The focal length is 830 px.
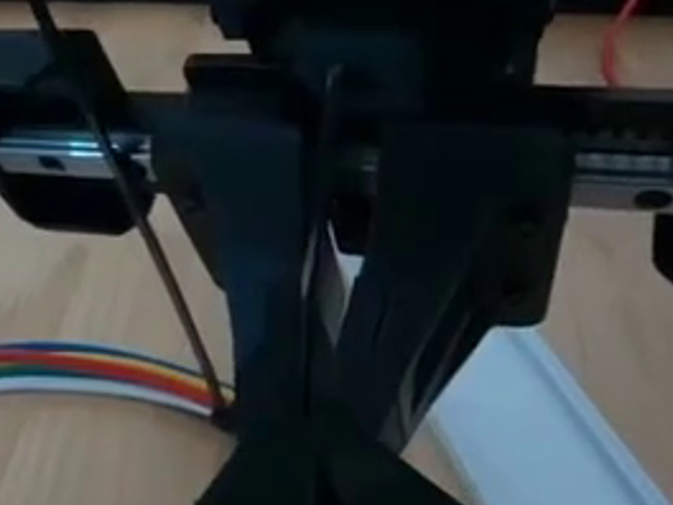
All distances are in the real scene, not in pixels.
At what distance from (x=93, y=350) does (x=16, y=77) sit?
0.153 m

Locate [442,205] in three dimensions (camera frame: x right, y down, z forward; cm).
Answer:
(1.7, -0.8, 14.1)

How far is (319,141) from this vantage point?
0.147 metres

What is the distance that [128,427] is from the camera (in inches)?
10.49

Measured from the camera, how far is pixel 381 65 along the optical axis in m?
0.154

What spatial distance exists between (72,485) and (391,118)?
0.166m

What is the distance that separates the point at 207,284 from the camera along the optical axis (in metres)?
0.325

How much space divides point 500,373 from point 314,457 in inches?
8.62

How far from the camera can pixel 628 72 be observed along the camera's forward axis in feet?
1.566

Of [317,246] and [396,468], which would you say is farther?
[317,246]

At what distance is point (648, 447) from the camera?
0.275 metres

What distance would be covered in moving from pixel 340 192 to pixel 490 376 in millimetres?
158

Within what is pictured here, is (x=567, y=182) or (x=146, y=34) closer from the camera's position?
(x=567, y=182)

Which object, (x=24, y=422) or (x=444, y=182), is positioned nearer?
(x=444, y=182)

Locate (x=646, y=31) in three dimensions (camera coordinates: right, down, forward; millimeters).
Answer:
(180, -129, 517)

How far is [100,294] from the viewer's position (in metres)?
0.318

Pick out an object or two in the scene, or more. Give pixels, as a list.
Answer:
- zip tie [85, 110]
- cables [29, 376]

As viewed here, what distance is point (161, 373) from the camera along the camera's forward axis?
286 mm
